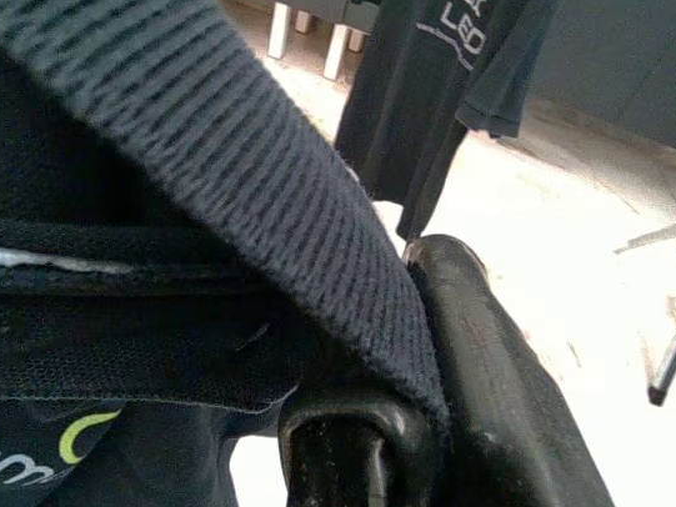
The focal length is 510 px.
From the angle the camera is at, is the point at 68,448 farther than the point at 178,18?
Yes

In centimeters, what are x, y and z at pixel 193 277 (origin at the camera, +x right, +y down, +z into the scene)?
(-2.1, 0.4, 7.2)

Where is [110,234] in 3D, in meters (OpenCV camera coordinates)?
(-0.030, -0.003, 0.065)

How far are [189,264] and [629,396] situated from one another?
1.075m

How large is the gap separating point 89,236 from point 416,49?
786 mm

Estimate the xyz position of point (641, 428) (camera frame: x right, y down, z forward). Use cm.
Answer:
(53.8, 31.1, 91.3)

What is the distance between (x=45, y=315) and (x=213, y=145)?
1.36 inches

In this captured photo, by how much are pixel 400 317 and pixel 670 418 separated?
110.3 cm

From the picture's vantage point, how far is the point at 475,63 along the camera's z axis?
66.1cm

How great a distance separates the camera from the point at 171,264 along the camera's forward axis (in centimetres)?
7.0

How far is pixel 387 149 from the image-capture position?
92.7 centimetres

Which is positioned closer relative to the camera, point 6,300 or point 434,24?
point 6,300

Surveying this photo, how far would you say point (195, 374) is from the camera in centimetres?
8.4

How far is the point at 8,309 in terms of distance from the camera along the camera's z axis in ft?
0.211

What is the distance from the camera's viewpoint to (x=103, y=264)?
0.065 metres

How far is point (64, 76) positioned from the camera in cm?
4.9

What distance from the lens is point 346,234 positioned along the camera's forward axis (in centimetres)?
6.1

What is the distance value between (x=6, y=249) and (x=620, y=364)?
1124 mm

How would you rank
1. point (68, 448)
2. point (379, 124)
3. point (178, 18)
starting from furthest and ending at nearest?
point (379, 124), point (68, 448), point (178, 18)

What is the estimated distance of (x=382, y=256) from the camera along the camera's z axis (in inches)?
2.52

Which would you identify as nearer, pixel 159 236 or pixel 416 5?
pixel 159 236

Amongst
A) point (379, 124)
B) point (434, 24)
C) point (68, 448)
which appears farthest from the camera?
point (379, 124)

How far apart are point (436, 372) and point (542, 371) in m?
0.015
